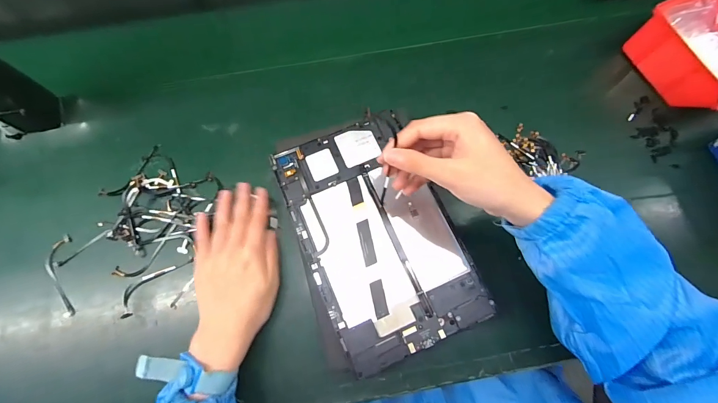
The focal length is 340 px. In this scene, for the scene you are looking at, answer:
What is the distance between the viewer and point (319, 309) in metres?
0.339

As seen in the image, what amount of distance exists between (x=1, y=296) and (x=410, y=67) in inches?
20.80

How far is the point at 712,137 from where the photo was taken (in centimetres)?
38.0

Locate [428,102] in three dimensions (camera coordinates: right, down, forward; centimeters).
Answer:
(9.3, -13.1, 44.9)

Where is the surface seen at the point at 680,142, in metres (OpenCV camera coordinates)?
(0.378, -0.069, 0.393)

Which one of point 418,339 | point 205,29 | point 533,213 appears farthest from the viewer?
point 205,29

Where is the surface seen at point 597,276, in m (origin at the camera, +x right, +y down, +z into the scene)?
(0.177, 0.056, 0.251)

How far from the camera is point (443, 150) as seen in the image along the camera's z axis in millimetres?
299

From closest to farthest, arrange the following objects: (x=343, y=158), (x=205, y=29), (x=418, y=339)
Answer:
(x=418, y=339) < (x=343, y=158) < (x=205, y=29)

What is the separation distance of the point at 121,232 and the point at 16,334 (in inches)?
5.33

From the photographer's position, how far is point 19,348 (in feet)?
1.175

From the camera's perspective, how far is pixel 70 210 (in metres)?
0.409

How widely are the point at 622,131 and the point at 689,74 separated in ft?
0.266

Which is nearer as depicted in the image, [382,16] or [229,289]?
[229,289]

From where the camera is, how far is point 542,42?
0.449 m

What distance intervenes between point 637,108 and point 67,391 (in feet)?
2.318

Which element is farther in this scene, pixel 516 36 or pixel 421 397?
pixel 516 36

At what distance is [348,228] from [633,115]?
1.225 ft

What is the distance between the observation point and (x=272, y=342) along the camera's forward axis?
1.152 feet

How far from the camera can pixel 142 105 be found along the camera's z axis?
0.435 metres

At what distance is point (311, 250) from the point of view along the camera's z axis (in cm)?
35.3

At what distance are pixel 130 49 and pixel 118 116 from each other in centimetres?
11.3

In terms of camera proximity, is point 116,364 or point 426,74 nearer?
point 116,364
